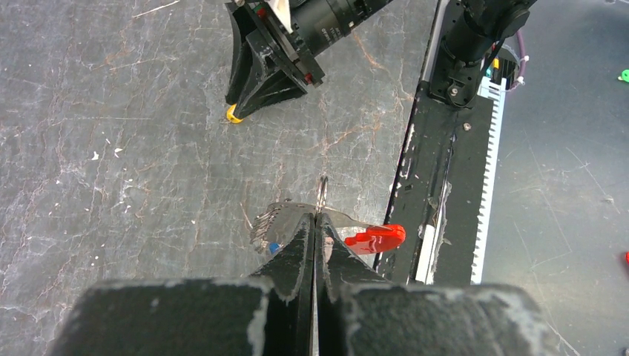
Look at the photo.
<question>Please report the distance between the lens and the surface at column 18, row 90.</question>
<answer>approximately 38 centimeters</answer>
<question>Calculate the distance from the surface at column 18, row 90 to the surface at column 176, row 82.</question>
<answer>approximately 18 centimeters</answer>
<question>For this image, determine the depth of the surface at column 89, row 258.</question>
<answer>approximately 34 centimeters</answer>
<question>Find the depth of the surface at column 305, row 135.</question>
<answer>approximately 42 centimeters</answer>
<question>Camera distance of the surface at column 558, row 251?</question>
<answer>approximately 41 centimeters</answer>
